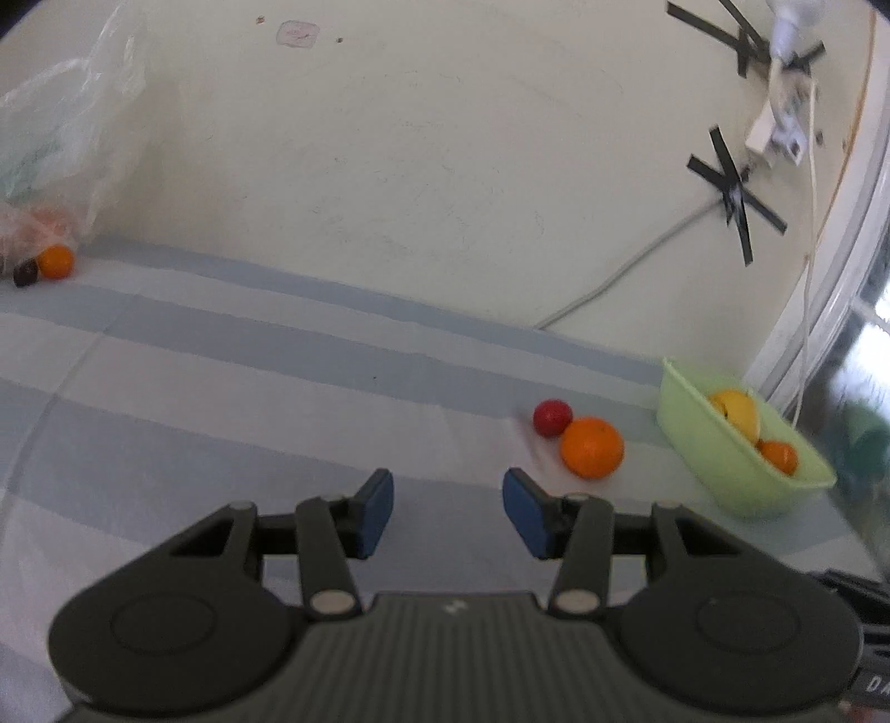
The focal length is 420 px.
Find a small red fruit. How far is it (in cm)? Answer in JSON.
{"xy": [554, 415], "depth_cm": 24.0}
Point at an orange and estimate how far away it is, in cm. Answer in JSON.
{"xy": [591, 447], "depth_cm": 21.5}
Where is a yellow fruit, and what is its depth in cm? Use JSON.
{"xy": [740, 410], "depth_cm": 28.3}
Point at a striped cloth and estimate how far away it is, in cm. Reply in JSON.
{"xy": [168, 385], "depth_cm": 17.0}
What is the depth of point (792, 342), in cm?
50.3
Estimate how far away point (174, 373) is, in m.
0.179
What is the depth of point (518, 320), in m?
0.438
